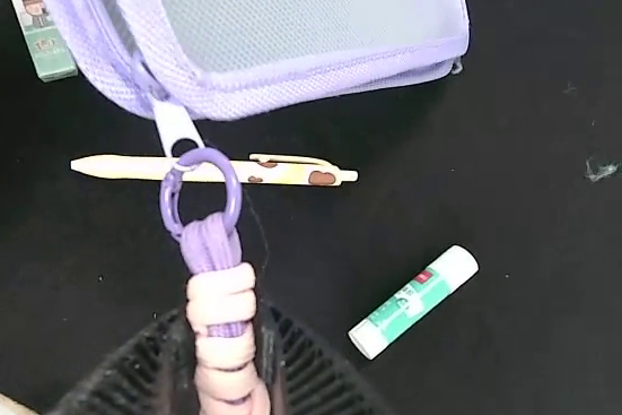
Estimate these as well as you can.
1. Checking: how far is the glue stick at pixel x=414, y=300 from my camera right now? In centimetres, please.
30.0 centimetres, roughly.
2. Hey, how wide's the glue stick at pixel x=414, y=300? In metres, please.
0.021 metres wide.
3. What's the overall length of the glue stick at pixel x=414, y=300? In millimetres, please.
Maybe 90 millimetres.
